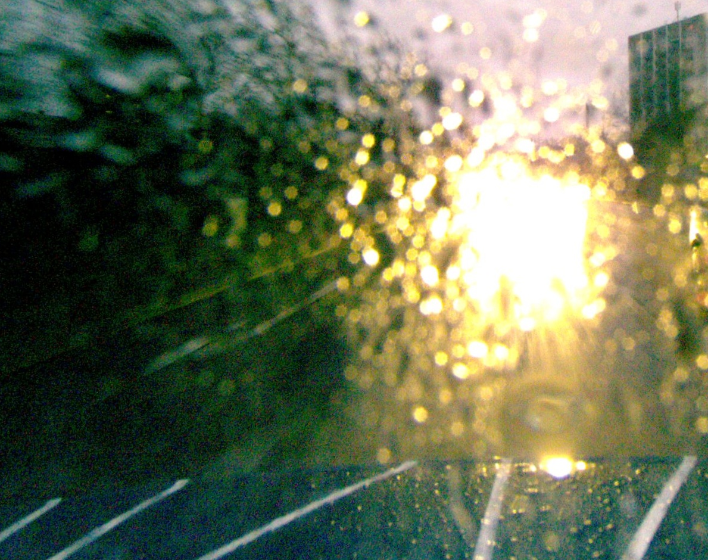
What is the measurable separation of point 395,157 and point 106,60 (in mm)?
25013

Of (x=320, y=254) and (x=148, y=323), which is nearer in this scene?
(x=148, y=323)

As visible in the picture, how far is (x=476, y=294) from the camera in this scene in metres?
7.92

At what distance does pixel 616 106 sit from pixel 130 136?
25372mm

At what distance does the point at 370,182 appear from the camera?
3349 cm

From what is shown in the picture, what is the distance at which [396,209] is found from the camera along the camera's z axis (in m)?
27.5

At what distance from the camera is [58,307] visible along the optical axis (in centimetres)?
899

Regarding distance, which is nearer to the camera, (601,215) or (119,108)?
(119,108)

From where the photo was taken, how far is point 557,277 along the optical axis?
8982 millimetres

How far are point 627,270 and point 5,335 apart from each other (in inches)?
339

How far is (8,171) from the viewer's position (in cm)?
1409

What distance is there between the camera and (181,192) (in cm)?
1876

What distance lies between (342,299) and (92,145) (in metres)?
8.75

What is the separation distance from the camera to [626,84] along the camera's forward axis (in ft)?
98.1

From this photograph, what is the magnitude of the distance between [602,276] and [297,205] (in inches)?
613

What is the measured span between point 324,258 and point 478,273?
476 centimetres

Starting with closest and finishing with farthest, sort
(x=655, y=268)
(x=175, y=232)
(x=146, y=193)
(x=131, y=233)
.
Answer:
(x=655, y=268) → (x=131, y=233) → (x=175, y=232) → (x=146, y=193)

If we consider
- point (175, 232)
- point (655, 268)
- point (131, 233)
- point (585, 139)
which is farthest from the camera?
point (585, 139)

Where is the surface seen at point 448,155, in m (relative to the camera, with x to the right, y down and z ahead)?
(8.66, -11.45, 49.59)

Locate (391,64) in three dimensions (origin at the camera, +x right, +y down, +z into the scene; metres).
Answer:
(1.93, -11.67, 28.99)

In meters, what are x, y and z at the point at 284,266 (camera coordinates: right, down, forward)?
(-1.29, -0.32, 11.94)

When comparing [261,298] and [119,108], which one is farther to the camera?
[119,108]

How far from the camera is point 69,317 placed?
830cm
